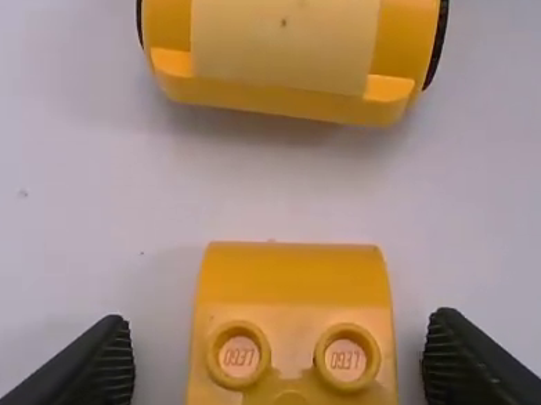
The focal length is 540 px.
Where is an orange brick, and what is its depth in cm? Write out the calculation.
Pixel: (294, 293)
Opposite edges: (190, 357), (396, 357)
Size in the image = 396 - 190 = 206 px
Physical size: about 3.1 cm
Depth = focal length * physical size / size in the image = 540 * 3.1 / 206 = 8.1 cm
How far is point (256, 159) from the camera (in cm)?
12.2
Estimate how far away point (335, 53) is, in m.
0.099
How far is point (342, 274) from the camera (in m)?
0.087
